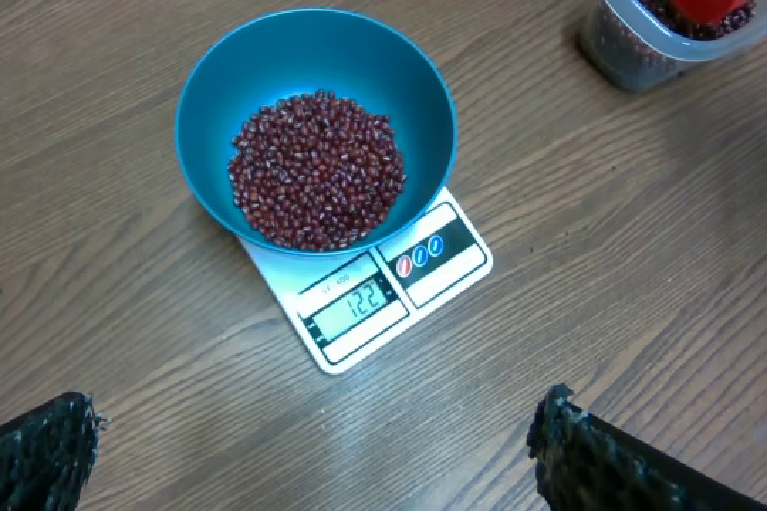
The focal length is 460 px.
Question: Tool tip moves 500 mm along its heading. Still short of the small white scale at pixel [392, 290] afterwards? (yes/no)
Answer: no

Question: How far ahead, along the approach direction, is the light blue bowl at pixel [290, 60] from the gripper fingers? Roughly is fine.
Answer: around 285 mm

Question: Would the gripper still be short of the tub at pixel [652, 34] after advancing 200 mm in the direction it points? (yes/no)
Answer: yes

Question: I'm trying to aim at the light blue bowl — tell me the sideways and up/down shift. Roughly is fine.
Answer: left by 21 mm, up by 54 mm

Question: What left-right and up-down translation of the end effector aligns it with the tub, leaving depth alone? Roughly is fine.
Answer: right by 246 mm, up by 71 mm

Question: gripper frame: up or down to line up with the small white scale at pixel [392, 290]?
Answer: down

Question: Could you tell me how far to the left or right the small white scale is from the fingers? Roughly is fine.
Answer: right by 52 mm

